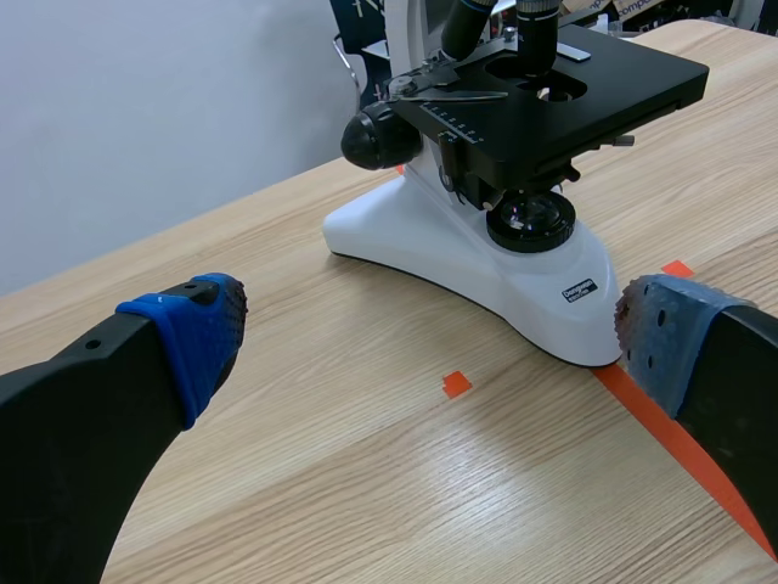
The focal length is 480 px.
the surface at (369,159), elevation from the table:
12 cm
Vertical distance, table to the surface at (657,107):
18 cm
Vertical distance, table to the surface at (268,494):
0 cm
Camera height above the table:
32 cm
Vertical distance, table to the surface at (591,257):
6 cm
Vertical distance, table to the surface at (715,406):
23 cm
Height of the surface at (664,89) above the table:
18 cm
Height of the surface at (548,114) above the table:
18 cm
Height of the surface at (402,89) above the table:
19 cm
